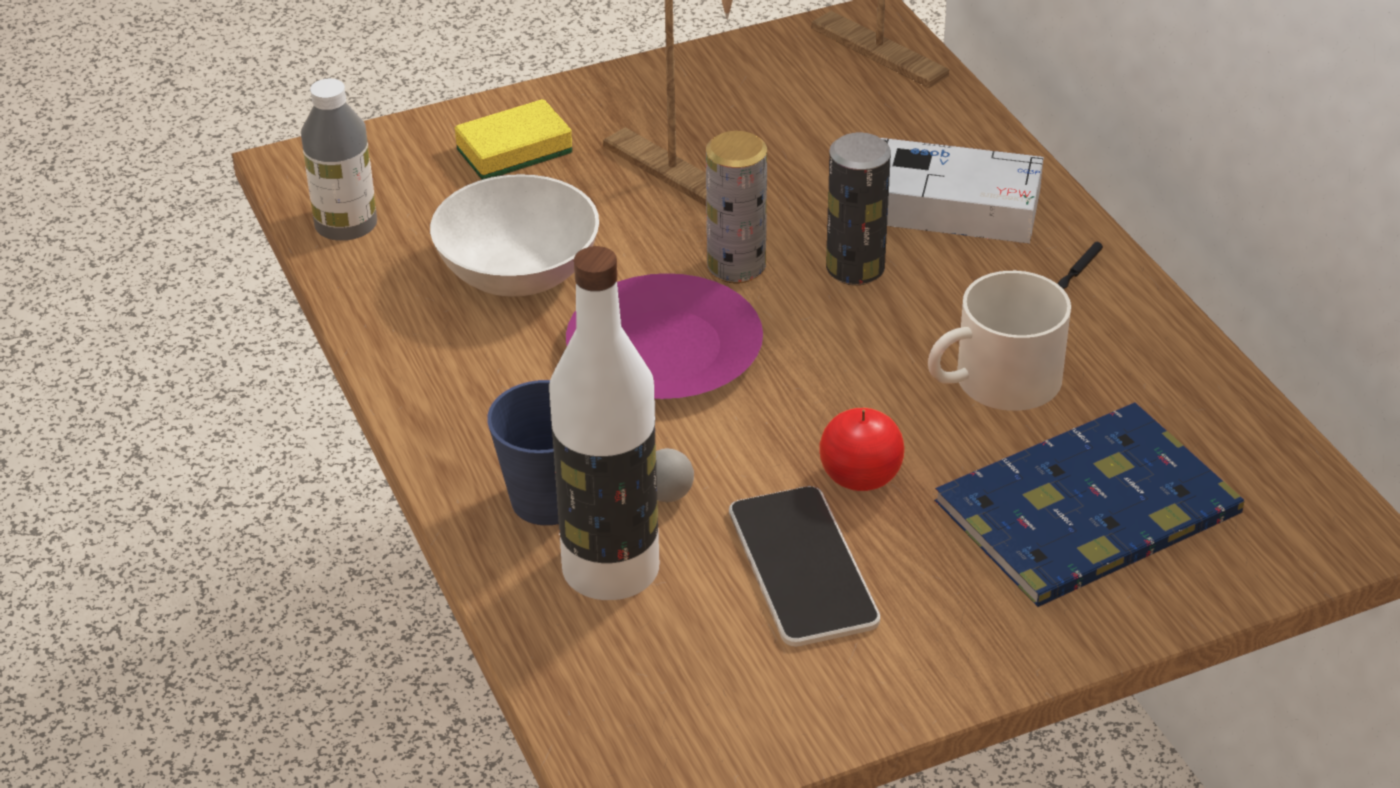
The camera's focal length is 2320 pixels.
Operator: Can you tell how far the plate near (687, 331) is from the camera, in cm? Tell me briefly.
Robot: It's roughly 202 cm from the lens.
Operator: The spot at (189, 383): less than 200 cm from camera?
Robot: No.
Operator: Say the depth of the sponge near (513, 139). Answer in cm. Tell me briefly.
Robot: Depth: 221 cm.
